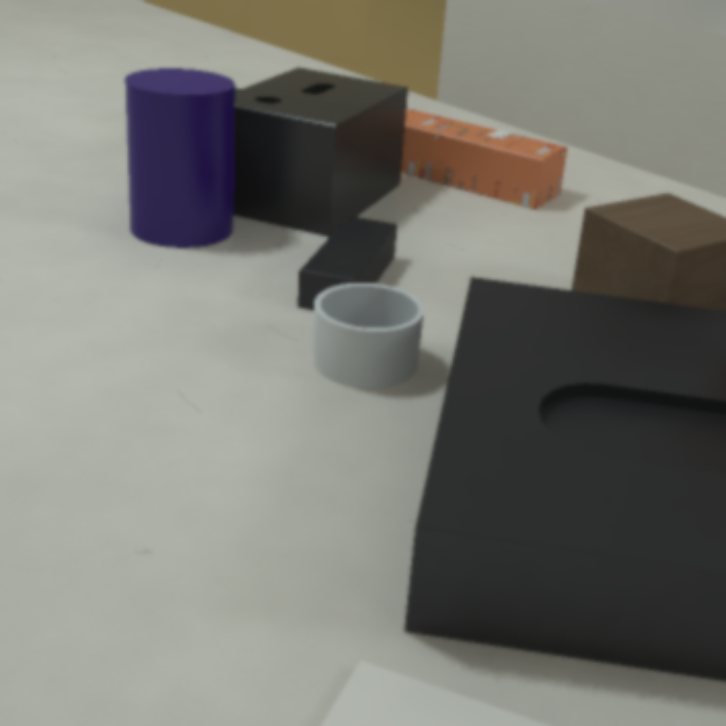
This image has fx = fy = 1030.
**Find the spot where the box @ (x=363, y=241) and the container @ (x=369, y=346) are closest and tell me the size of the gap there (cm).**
1.7

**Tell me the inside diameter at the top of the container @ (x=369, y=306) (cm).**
3.6

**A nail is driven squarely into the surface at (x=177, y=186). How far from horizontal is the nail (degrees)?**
0

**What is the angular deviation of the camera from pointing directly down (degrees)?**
61

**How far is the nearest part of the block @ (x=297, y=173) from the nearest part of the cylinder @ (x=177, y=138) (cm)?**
0.5

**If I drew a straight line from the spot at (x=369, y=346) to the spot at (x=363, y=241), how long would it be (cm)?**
9.7

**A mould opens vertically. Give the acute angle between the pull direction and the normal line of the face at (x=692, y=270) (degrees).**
90

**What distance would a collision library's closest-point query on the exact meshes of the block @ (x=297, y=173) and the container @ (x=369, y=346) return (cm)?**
10.5

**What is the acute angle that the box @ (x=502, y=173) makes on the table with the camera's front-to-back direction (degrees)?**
59

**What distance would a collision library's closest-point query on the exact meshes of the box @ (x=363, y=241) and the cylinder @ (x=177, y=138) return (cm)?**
5.4

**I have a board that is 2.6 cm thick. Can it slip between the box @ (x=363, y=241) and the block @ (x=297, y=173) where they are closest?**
No.

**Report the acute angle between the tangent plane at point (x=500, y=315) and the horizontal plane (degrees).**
0

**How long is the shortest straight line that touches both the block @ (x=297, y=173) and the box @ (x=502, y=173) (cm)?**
1.8

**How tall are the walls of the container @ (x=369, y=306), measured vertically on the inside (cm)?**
1.9

